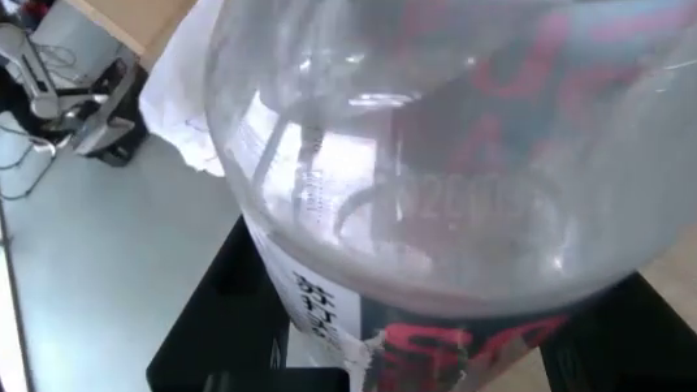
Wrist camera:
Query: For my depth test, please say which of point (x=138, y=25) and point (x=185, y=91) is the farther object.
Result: point (x=138, y=25)
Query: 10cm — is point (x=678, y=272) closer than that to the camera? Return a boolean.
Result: false
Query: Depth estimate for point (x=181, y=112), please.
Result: ~57.5cm
